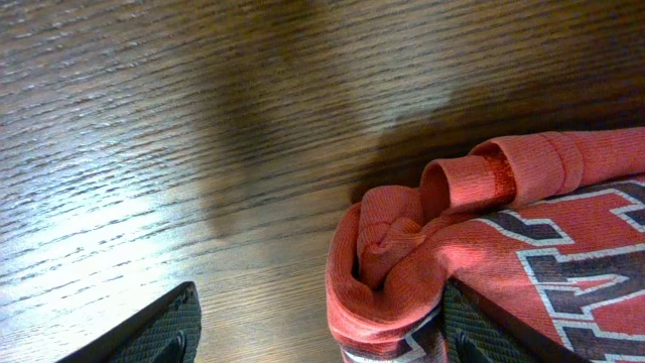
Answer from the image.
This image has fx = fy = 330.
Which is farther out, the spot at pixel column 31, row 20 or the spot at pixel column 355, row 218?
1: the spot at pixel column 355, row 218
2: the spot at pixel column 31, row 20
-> 1
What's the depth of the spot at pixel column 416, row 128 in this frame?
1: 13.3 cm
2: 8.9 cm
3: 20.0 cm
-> 2
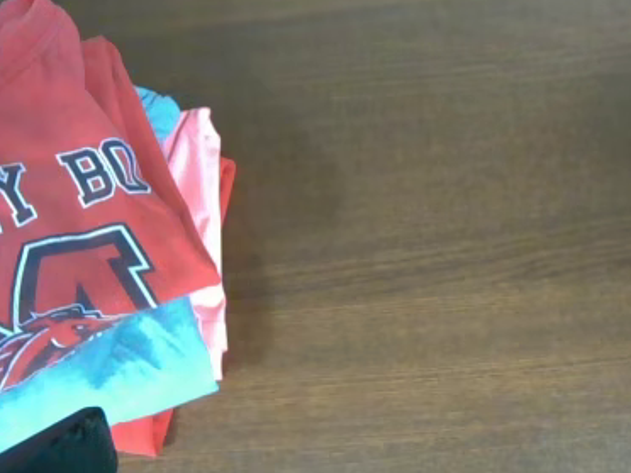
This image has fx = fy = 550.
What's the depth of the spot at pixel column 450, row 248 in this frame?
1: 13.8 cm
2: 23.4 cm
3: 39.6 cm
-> 3
